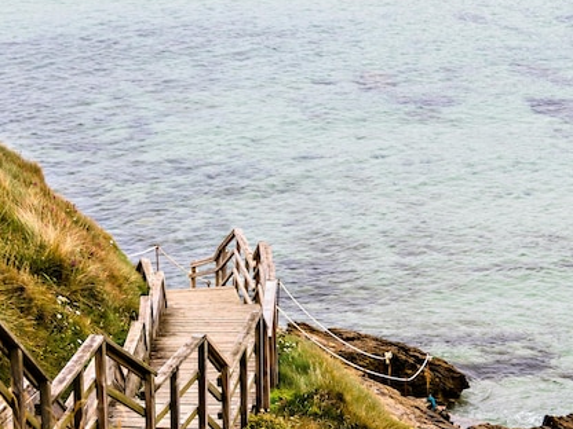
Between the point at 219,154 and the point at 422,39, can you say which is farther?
the point at 422,39

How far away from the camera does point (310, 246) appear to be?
39.1 meters

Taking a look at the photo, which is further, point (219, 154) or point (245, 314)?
point (219, 154)

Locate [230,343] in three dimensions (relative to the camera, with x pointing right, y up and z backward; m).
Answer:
(-0.82, -1.89, -16.88)

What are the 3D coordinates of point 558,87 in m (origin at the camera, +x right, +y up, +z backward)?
(13.32, 6.24, -55.52)

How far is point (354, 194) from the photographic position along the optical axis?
145ft

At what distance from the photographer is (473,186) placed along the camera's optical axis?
45170mm

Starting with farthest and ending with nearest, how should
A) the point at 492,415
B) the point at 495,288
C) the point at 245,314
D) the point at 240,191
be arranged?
the point at 240,191 > the point at 495,288 > the point at 492,415 > the point at 245,314

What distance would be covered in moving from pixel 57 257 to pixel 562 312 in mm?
20054

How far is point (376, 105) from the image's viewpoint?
54.1 metres

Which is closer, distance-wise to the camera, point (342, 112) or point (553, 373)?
point (553, 373)

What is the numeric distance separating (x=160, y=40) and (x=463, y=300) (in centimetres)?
3477

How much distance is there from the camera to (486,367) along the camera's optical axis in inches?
1177

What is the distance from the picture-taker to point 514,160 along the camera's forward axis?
156 feet

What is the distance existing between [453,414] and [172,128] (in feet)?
91.5

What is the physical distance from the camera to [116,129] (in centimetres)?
5175

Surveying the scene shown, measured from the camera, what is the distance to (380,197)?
144ft

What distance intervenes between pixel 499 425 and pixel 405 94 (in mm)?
32811

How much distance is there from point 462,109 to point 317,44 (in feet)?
41.4

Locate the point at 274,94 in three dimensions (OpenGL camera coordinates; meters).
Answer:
(-0.57, 5.87, -55.76)

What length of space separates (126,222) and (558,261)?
15.1 meters

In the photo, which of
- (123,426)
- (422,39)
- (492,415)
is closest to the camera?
(123,426)

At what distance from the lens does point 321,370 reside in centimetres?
1728
